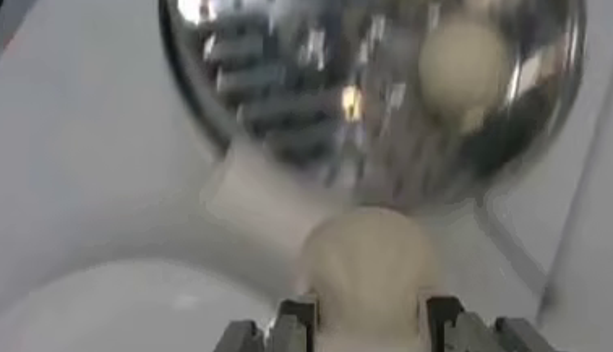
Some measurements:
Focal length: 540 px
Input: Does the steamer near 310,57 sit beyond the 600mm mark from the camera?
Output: no
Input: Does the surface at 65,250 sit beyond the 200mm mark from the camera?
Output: yes
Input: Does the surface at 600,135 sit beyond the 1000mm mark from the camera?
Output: no
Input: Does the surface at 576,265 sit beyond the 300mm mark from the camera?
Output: yes
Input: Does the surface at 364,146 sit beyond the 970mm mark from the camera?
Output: no
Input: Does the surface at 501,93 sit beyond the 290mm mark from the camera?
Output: yes
